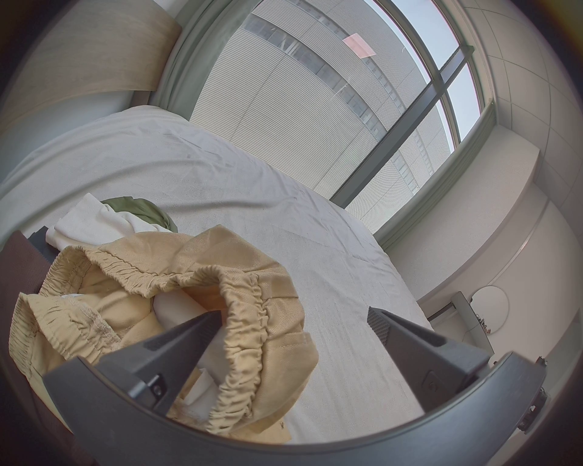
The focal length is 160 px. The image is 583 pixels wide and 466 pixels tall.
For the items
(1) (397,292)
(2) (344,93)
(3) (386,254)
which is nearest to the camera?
(1) (397,292)

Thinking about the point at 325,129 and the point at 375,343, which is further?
the point at 325,129

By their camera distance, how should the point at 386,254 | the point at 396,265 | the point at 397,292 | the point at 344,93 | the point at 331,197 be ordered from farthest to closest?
1. the point at 396,265
2. the point at 331,197
3. the point at 386,254
4. the point at 344,93
5. the point at 397,292

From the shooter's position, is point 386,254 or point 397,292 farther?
point 386,254

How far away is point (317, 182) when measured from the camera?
4.444 feet

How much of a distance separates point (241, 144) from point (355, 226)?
102.6 centimetres

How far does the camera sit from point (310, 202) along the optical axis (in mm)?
855

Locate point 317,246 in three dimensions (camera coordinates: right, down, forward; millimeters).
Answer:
(88, 43, 530)

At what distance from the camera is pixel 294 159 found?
116.7 centimetres

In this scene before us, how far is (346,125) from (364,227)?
0.910 m

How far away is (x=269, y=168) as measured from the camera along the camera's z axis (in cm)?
86.4

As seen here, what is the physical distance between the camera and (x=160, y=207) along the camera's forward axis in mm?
241

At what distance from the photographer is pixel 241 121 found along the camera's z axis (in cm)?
88.7

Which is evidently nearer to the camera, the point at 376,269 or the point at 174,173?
the point at 174,173

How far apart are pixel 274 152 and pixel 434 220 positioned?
1991mm

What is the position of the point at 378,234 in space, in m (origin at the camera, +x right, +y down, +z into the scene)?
(1.041, 0.014, 1.725)

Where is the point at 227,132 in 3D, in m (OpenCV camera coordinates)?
(-0.430, -0.684, 0.907)

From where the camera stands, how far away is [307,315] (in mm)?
294

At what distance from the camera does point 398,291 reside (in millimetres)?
757

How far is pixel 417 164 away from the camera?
4.211 feet

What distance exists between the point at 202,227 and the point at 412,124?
1.647 metres

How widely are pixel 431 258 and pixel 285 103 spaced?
2.132 metres

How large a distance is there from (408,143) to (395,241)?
1.174 m
